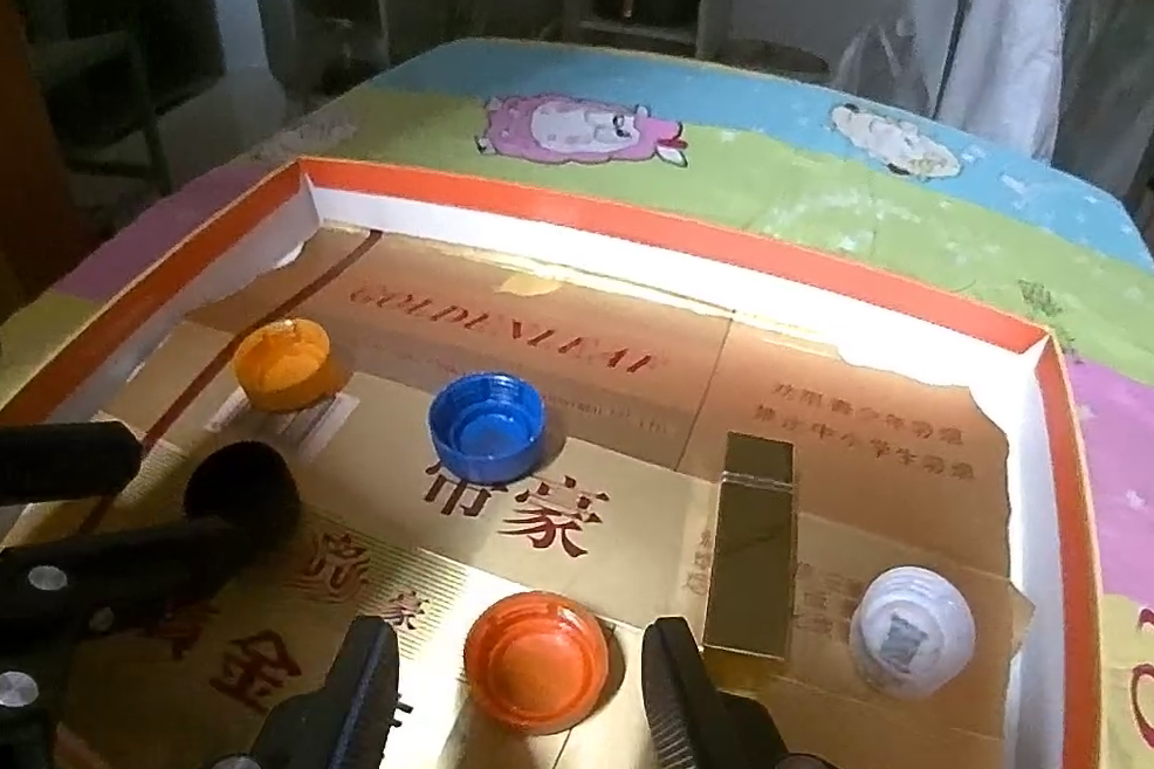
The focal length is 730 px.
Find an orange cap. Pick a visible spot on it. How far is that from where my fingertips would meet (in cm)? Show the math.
Where the fingertips would meet: at (531, 647), depth: about 12.9 cm
Orange cap: at (536, 663), depth: about 15.2 cm
Ahead = object depth - fingertip depth = 15.2 - 12.9 = 2.3 cm
Right of the fingertips: about 0.1 cm
Down from the fingertips: about 1.0 cm
Total distance = sqrt(ahead^2 + right^2 + down^2) = sqrt(2.3^2 + 0.1^2 + 1.0^2) = 2.5 cm
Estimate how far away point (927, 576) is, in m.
0.151
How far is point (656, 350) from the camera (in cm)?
23.2
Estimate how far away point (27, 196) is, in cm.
26.3
